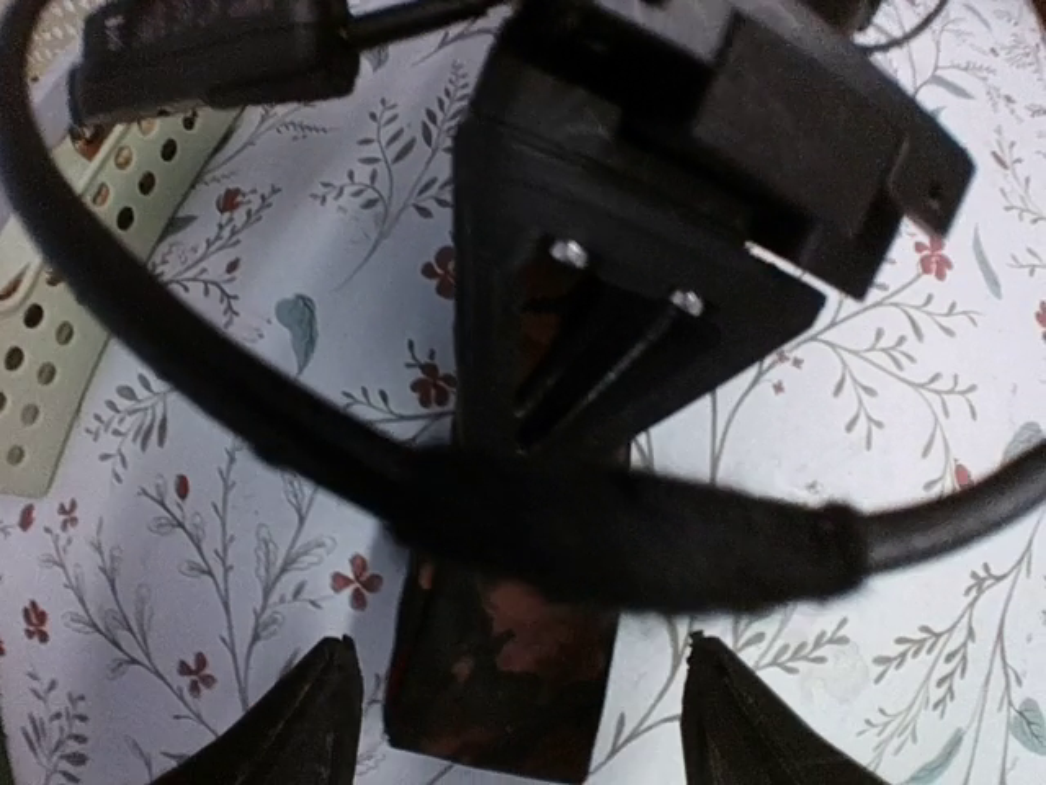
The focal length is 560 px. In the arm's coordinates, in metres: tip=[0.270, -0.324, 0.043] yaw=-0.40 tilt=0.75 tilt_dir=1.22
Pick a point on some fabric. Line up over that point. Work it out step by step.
Fabric: at (180, 568)
Going straight down, the gripper lands at: (523, 652)
Offset right in the image ≈ -0.105 m
Offset up in the image ≈ 0.011 m
Image right, in the arm's axes = (cos(yaw), sin(yaw)) = (cos(-0.40), sin(-0.40)) = (0.921, -0.389)
Image up, in the arm's axes = (-sin(yaw), cos(yaw)) = (0.389, 0.921)
Move = offset right * image right + offset up * image up = -0.105 * (0.921, -0.389) + 0.011 * (0.389, 0.921) = (-0.092, 0.051) m
Target = tip + move = (0.270, -0.324) + (-0.092, 0.051) = (0.178, -0.273) m
Length of the move = sqrt((-0.092)^2 + 0.051^2) = 0.105 m
Already lined up (within 0.02 m)? 0.105 >= 0.02, so no
